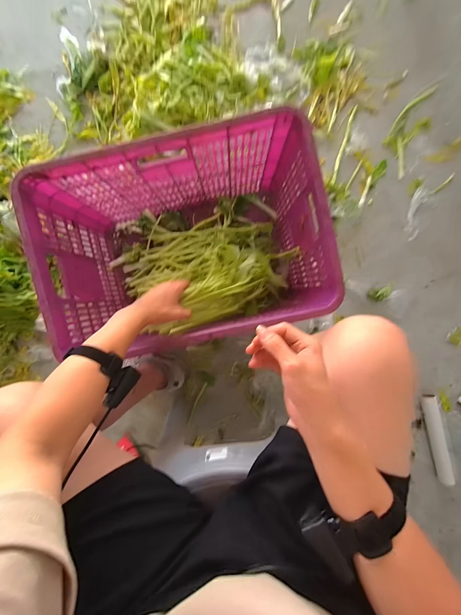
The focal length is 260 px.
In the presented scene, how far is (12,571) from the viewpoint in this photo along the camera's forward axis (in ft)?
0.618

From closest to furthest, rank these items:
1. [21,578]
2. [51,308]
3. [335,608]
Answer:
1. [21,578]
2. [335,608]
3. [51,308]

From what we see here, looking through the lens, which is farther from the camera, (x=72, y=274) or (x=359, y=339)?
(x=72, y=274)

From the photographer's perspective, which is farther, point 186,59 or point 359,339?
point 186,59

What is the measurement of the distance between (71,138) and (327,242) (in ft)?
3.095

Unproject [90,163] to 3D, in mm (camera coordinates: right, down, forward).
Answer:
(-282, -290, 513)

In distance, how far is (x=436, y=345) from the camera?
0.893 meters

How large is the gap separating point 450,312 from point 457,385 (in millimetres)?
253

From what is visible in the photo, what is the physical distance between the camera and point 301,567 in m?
0.326

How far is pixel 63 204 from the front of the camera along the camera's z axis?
0.634m

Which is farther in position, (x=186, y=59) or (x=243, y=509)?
(x=186, y=59)

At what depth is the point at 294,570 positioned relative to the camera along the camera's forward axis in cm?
32.8

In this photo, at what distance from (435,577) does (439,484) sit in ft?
2.833

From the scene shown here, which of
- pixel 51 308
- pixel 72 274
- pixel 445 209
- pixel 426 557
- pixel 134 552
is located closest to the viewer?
pixel 426 557

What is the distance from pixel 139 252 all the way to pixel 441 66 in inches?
46.56

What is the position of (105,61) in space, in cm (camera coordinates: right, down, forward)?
(-41.2, -81.3, 84.5)

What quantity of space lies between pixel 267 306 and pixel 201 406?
45.6 cm

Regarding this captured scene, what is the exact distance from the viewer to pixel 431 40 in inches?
33.32

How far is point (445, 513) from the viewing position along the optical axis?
87.5 centimetres

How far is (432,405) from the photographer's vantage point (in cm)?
85.8

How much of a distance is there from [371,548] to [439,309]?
876 millimetres

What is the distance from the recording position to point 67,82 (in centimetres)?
85.1

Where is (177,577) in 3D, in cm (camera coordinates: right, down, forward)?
(-7.4, 37.6, 35.6)
